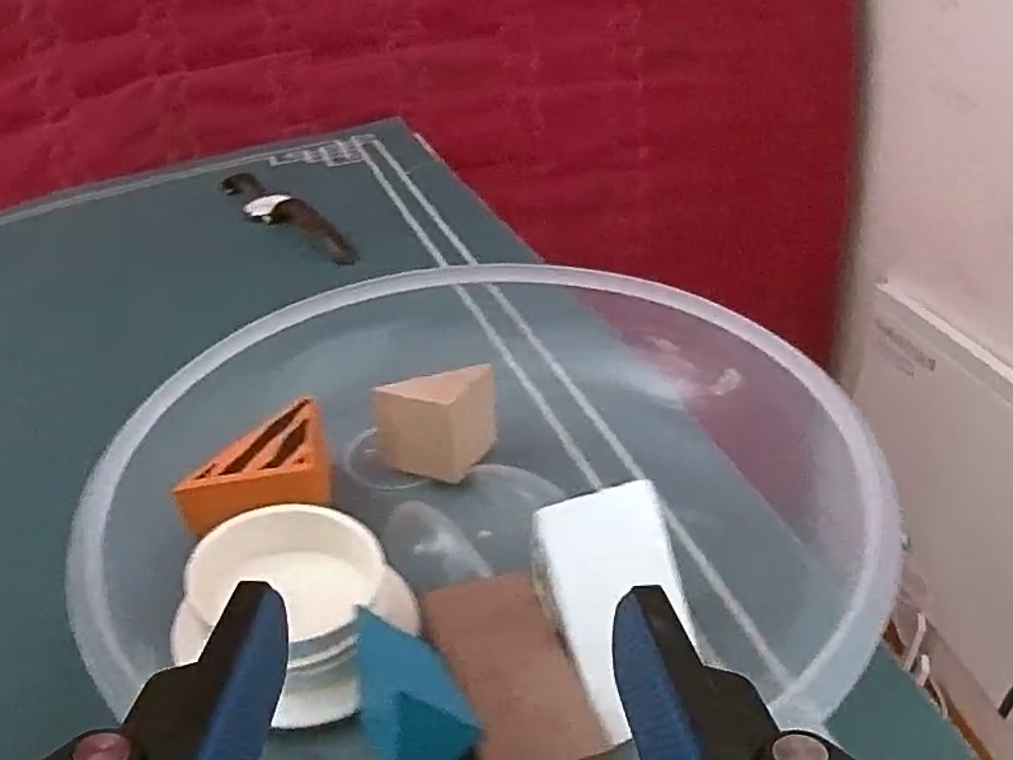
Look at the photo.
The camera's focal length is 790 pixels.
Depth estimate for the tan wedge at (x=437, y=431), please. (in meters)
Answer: Estimated at 0.237 meters.
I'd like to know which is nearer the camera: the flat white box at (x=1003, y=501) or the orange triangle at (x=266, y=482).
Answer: The nearer one is the orange triangle.
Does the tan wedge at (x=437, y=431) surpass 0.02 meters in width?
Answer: yes
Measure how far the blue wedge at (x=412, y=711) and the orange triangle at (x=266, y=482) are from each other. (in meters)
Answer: The distance is about 0.088 meters.
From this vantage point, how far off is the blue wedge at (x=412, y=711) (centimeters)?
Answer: Its depth is about 14.9 centimeters.
